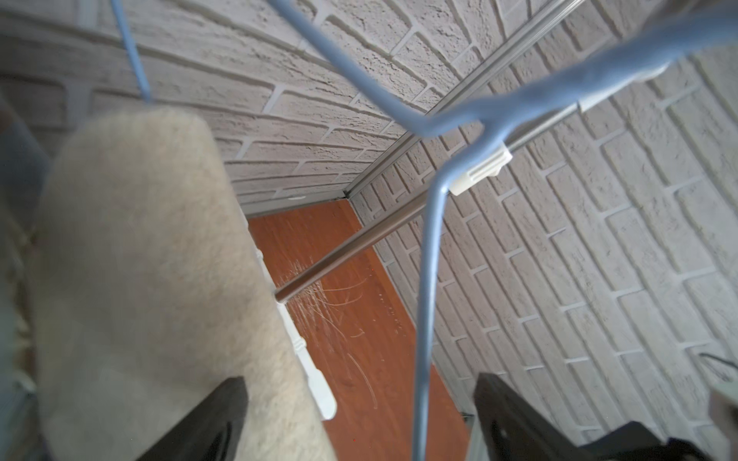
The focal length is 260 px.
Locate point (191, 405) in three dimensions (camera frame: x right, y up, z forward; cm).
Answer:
(-7.3, -6.6, 11.0)

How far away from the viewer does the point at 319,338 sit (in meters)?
0.49

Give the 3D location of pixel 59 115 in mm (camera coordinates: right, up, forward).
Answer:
(-250, 94, 212)

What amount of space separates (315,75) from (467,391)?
820 millimetres

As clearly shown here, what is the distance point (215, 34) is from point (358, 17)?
0.15 meters

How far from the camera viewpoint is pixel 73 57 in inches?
7.32

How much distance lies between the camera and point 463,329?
2.332 ft

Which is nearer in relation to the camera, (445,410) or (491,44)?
(491,44)

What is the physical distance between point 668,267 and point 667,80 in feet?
0.98

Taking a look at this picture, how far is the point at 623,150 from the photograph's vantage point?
1.531 ft

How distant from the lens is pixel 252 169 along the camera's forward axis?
0.43 meters

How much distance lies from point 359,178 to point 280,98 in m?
0.44

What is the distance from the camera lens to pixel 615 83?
67 mm

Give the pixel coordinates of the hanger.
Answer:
(428, 279)

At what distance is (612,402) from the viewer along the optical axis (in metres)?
0.56

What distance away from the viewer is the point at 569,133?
50.2cm

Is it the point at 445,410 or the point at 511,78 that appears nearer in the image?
the point at 511,78

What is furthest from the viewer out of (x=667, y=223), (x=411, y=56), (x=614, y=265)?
(x=614, y=265)
